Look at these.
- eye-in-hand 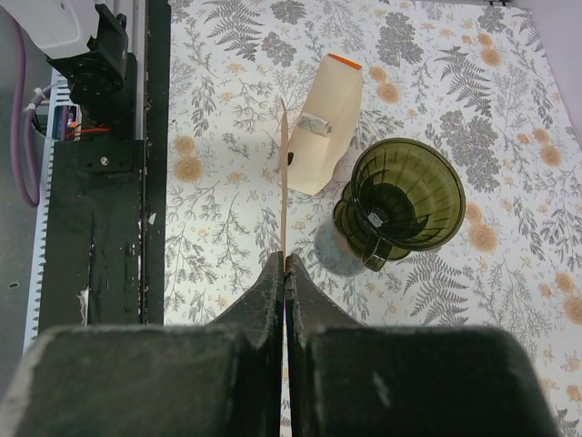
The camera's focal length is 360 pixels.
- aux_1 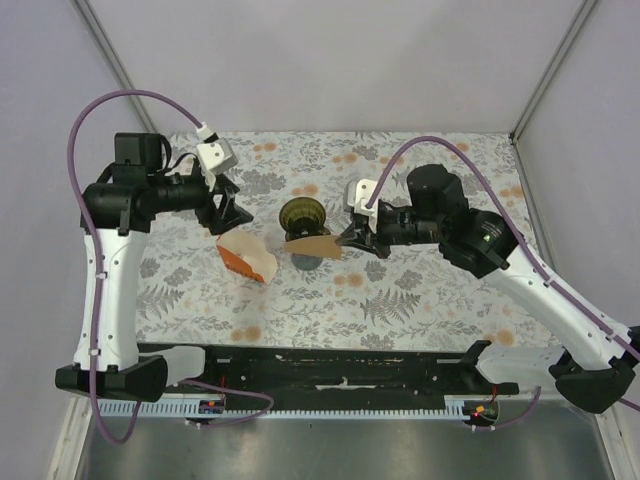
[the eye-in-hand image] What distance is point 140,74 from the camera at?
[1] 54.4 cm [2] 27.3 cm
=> [1]
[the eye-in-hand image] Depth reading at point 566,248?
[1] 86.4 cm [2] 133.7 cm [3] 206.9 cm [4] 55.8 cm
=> [4]
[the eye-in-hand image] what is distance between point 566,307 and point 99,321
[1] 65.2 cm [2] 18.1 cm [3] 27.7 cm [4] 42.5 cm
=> [1]
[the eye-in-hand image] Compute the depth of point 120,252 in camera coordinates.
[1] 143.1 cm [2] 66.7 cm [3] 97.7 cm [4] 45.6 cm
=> [4]
